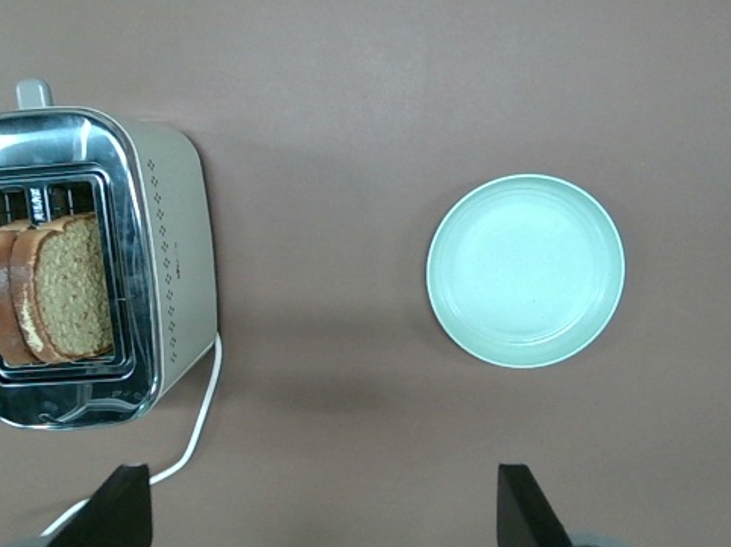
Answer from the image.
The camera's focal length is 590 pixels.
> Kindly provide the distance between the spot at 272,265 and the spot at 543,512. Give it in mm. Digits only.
519
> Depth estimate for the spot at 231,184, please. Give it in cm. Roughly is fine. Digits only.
61
